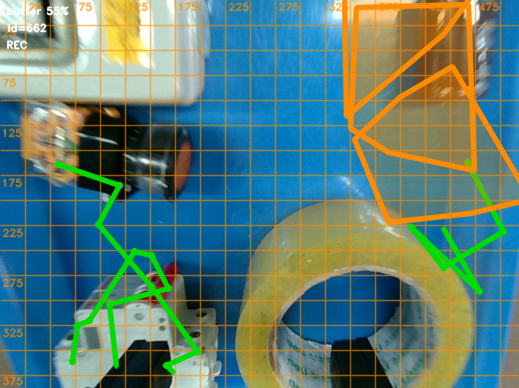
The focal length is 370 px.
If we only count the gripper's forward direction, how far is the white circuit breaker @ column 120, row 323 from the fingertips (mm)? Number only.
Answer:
13
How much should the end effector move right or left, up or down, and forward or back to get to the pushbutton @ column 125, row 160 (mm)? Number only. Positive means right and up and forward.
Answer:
[-53, +88, -1]
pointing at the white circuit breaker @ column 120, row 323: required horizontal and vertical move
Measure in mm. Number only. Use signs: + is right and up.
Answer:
[-64, +12]
